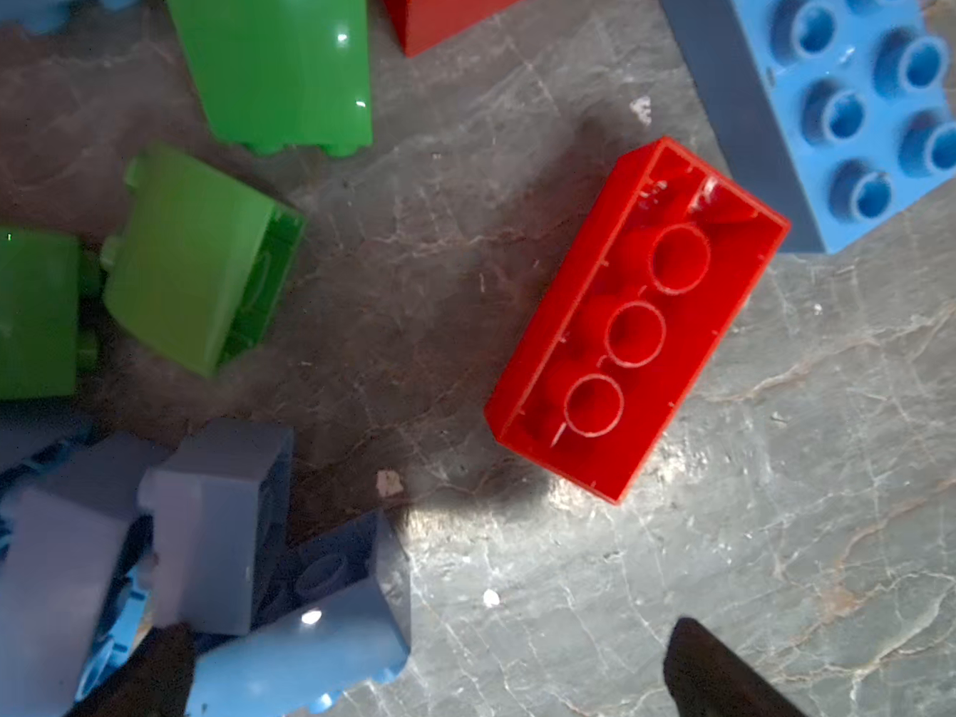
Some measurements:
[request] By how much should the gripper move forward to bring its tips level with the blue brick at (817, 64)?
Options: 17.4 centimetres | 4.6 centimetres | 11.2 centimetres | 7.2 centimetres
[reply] 4.6 centimetres
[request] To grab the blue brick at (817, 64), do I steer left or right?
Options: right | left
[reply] right
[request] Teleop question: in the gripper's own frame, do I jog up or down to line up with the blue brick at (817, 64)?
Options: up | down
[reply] up
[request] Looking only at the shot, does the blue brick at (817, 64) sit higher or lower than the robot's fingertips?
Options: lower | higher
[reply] higher
